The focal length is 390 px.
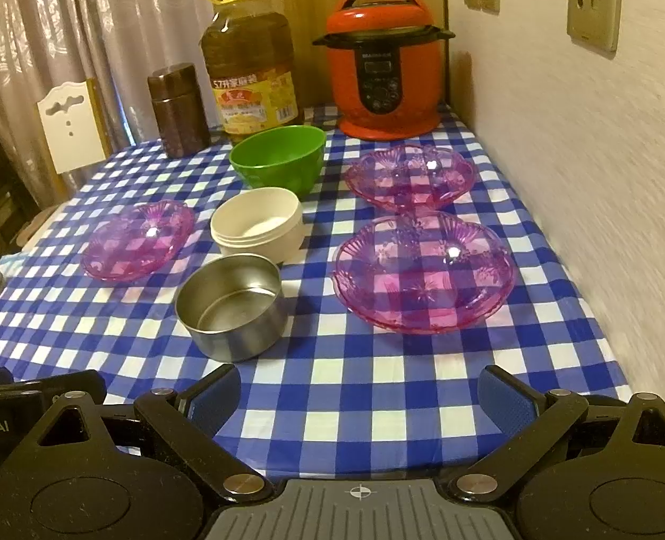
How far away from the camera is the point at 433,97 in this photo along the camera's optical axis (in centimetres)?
68.0

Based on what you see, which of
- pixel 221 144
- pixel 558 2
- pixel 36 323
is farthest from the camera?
pixel 221 144

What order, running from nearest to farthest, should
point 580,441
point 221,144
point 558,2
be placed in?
point 580,441 → point 558,2 → point 221,144

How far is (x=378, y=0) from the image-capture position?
651 mm

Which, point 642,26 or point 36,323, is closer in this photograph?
point 642,26

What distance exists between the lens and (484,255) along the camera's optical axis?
1.392 ft

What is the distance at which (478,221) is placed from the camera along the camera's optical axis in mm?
490

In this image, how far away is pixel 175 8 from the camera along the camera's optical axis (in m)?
1.377

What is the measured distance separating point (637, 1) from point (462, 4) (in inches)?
20.72

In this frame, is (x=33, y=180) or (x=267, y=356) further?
(x=33, y=180)

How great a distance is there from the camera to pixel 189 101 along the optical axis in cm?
75.7

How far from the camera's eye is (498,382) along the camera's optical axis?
0.108m

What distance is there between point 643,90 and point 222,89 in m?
0.680

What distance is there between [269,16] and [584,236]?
0.642 meters

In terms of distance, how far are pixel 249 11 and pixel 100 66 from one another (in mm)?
1368

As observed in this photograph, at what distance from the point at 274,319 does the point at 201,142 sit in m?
0.606

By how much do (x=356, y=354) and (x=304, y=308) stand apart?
8.5 cm

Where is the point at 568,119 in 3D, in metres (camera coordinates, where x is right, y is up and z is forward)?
(0.254, 0.166, 0.356)

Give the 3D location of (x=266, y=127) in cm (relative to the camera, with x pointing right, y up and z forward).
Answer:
(-13.0, 27.4, 72.5)

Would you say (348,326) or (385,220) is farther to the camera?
(385,220)

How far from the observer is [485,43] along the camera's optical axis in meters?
0.555

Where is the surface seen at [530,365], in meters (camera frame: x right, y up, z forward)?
(0.177, -0.086, 0.318)

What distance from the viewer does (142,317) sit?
17.55 inches
